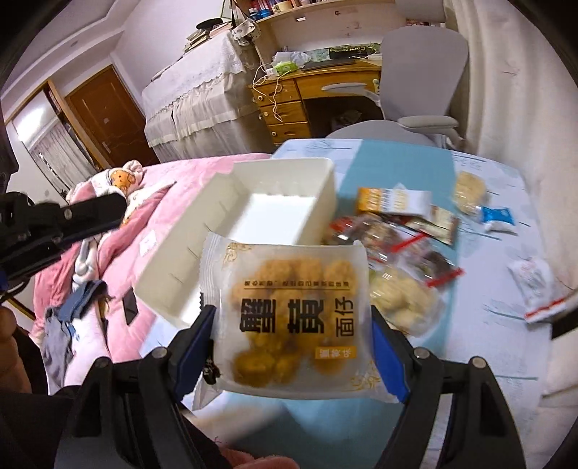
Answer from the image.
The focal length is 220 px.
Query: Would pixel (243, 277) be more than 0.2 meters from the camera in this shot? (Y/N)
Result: N
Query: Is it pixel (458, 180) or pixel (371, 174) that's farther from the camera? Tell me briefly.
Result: It would be pixel (371, 174).
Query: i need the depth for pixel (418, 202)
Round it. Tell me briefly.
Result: The camera is 0.29 meters from pixel (418, 202).
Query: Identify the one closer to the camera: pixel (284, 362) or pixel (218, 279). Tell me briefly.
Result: The closer one is pixel (284, 362).
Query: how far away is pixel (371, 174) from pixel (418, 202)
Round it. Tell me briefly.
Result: I get 0.15 meters.
